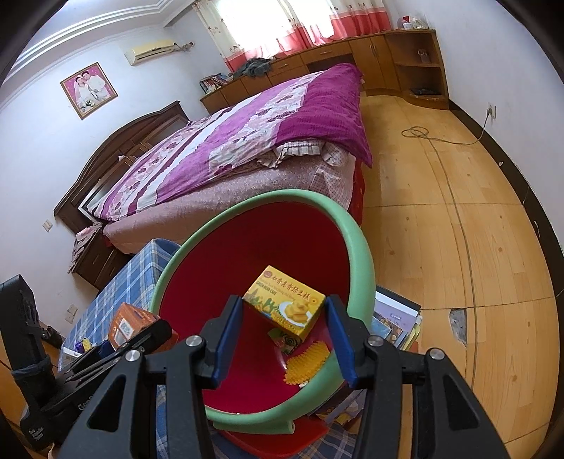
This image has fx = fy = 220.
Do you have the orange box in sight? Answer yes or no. yes
